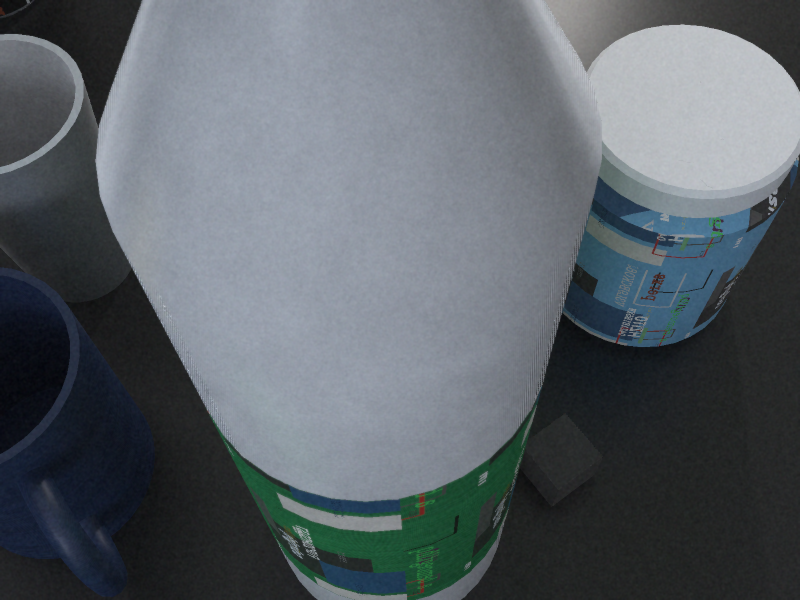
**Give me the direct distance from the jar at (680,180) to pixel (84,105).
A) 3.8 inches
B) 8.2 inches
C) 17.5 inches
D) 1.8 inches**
B)

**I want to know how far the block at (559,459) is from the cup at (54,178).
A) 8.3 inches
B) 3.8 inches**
A)

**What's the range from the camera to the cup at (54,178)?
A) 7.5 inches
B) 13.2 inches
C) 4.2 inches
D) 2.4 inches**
B)

